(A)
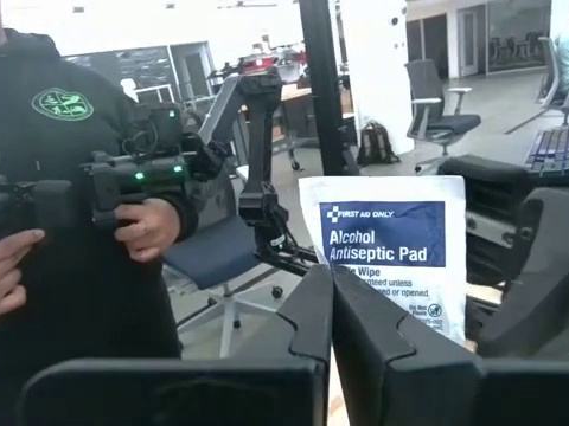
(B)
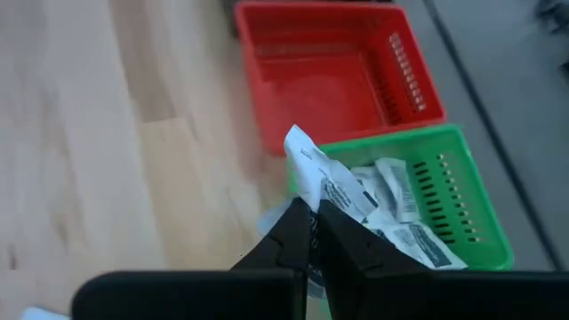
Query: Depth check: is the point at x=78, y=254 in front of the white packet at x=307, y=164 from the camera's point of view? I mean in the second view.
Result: No.
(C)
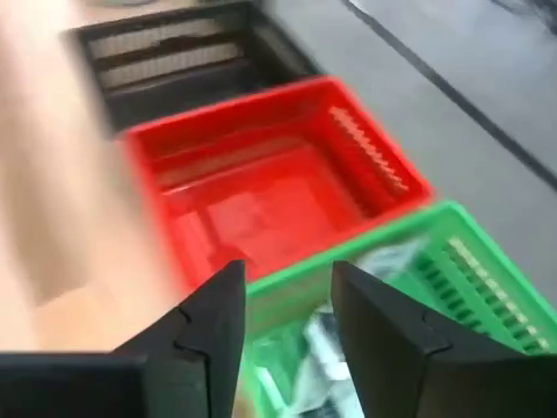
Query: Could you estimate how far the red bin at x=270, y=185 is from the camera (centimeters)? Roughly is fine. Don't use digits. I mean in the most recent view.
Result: Twenty-eight centimetres.
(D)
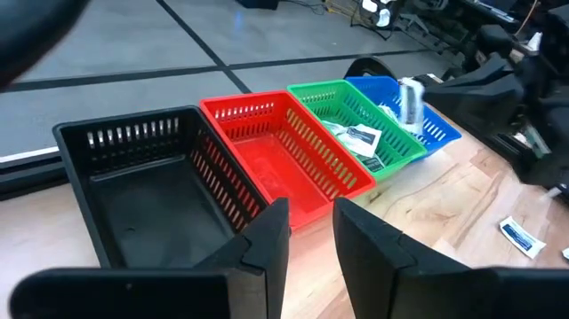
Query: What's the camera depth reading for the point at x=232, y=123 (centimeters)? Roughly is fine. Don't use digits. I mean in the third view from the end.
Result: Twenty-four centimetres.
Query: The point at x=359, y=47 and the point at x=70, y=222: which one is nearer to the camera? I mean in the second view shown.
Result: The point at x=70, y=222.
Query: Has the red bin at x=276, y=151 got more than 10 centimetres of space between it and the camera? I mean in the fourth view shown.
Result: Yes.
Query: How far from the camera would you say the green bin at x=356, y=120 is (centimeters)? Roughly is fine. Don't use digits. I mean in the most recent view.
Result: Forty centimetres.
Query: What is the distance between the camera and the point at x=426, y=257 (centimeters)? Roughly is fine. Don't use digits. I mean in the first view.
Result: Eleven centimetres.
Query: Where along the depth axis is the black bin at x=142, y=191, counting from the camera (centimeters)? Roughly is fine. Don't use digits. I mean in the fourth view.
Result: Twenty-five centimetres.
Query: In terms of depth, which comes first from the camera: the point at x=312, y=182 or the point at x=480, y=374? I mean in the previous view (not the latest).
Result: The point at x=480, y=374.
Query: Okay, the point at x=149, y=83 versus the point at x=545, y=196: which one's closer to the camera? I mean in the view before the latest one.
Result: The point at x=149, y=83.
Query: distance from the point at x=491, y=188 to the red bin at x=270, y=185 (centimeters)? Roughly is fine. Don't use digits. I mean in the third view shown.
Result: One hundred forty-nine centimetres.
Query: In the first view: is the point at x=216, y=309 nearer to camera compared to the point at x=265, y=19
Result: Yes.
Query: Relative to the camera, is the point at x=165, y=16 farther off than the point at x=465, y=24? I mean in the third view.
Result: No.
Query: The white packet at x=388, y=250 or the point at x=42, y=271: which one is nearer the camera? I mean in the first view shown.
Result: The white packet at x=388, y=250.
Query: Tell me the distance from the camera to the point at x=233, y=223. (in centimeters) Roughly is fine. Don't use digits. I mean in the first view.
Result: Two hundred two centimetres.
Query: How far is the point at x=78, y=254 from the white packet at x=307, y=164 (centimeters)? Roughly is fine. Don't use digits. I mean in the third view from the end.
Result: Seventeen centimetres.
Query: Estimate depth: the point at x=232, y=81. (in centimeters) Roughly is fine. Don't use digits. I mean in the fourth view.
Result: Two hundred five centimetres.
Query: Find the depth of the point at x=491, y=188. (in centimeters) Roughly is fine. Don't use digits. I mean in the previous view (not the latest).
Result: One hundred fifty-one centimetres.
